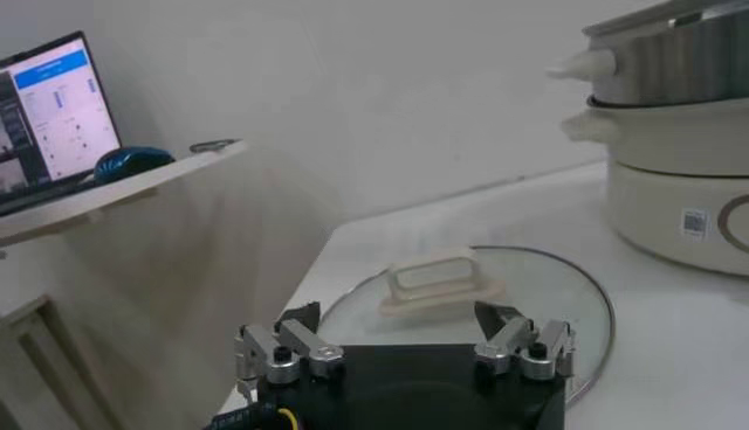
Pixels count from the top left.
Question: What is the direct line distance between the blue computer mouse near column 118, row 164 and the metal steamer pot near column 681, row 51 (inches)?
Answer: 23.8

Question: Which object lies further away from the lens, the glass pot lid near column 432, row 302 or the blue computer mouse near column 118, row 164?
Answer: blue computer mouse

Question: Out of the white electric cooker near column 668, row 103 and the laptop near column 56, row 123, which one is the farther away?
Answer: laptop

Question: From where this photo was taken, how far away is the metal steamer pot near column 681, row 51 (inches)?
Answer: 10.8

